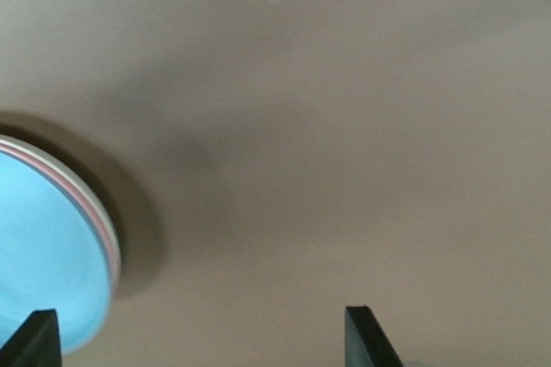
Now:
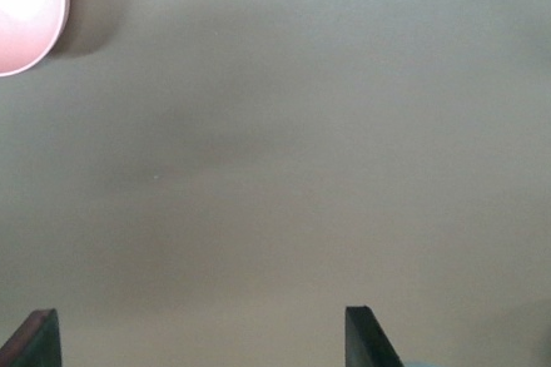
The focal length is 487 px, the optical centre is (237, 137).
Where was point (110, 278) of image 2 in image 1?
[450, 241]
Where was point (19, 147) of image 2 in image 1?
[321, 53]
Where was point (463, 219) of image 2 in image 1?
out of view
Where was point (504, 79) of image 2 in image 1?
out of view
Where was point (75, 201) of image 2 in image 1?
[409, 131]
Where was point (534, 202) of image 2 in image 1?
out of view
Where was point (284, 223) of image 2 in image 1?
out of view
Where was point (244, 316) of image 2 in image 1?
out of view
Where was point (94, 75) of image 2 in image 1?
out of view
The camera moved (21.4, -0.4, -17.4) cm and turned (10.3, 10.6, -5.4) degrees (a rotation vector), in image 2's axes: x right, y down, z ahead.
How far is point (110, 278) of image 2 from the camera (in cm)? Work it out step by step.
In image 1: (450, 241)
Lens distortion: small
Corrected for the turn = (450, 241) rotated by (-10.3, -10.6, 5.4) degrees = (344, 344)
Disparity in x = 344 − 110 = 234 px
Pixels from centre = 344 − 237 = 107 px
Depth = (focal length × move right − pixels from centre × move ahead) / disparity = (487 × 21.4 − 107 × (-17.4)) / 234 = (10421.8 − (-1861.8)) / 234 = 12283.6 / 234 = 52.5 cm
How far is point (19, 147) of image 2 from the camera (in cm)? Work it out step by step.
In image 1: (321, 53)
Lens distortion: small
Corrected for the turn = (321, 53) rotated by (-10.3, -10.6, 5.4) degrees = (233, 146)
Disparity in x = 233 − 19 = 214 px
Pixels from centre = 233 − 237 = -4 px
Depth = (focal length × move right − pixels from centre × move ahead) / disparity = (487 × 21.4 − (-4) × (-17.4)) / 214 = (10421.8 − 69.6) / 214 = 10352.2 / 214 = 48.4 cm
